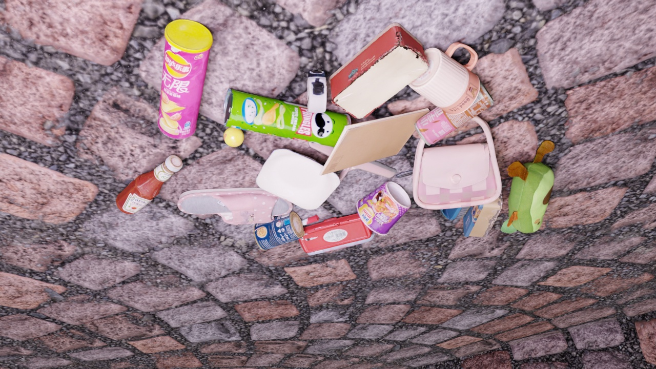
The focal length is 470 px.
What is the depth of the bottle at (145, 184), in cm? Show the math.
Opposite edges: (121, 210), (177, 156)
Real size across the view ≈ 17.1 cm
Size in pixels = √((177 − 121)² + (210 − 156)²) = 78 px
Depth = focal length × real size ÷ size in pixels = 470 × 17.1 ÷ 78 = 103.0 cm
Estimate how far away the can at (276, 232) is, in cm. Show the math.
Opposite edges: (255, 239), (302, 222)
Real size across the view ≈ 13.1 cm
Size in pixels = √((302 − 255)² + (239 − 222)²) = 50 px
Depth = focal length × real size ÷ size in pixels = 470 × 13.1 ÷ 50 = 123.1 cm
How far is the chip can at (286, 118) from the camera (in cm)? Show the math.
Opposite edges: (224, 106), (342, 132)
Real size across the view ≈ 22.8 cm
Size in pixels = √((342 − 224)² + (132 − 106)²) = 121 px
Depth = focal length × real size ÷ size in pixels = 470 × 22.8 ÷ 121 = 88.6 cm
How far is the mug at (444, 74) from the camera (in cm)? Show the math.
Opposite edges: (455, 42), (455, 114)
Real size across the view ≈ 12.7 cm
Size in pixels = 114 − 42 = 72 px
Depth = focal length × real size ÷ size in pixels = 470 × 12.7 ÷ 72 = 82.9 cm
